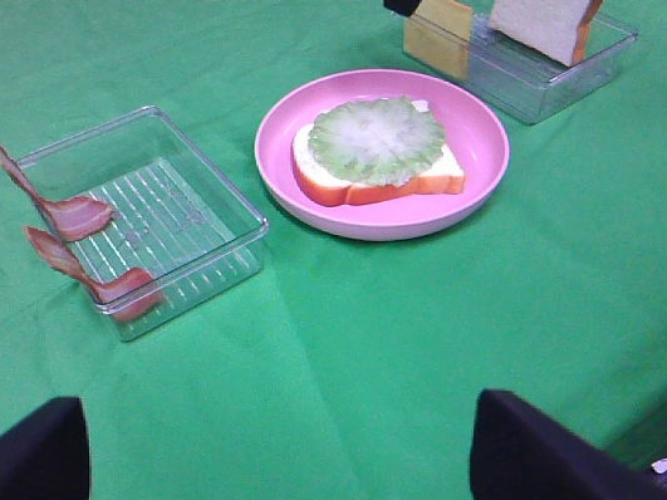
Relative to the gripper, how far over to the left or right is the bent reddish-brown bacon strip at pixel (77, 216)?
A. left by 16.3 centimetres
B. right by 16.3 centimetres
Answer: A. left by 16.3 centimetres
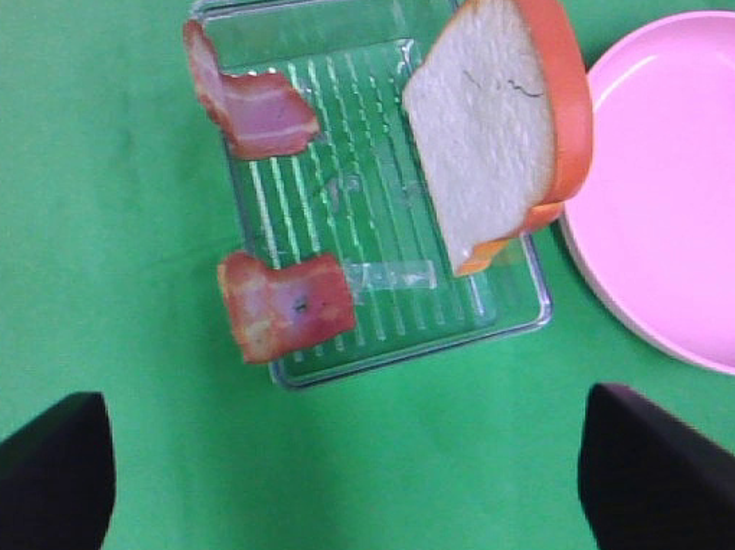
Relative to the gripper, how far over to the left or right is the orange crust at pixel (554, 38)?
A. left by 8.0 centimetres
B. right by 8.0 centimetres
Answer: B. right by 8.0 centimetres
